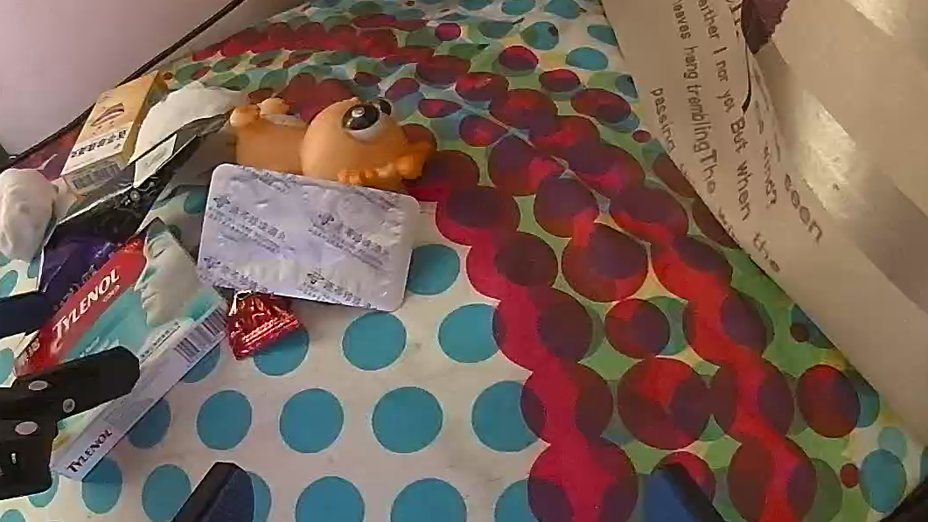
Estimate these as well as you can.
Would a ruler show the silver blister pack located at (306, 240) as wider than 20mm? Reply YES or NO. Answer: YES
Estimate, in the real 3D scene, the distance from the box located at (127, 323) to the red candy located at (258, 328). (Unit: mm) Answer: Around 60mm
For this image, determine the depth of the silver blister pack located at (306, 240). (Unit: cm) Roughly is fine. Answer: Around 19cm
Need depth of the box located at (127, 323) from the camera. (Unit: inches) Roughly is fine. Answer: Around 8in
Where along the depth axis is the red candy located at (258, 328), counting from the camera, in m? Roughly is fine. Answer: Around 0.20m
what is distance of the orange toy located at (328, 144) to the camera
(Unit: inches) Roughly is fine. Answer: Around 8in
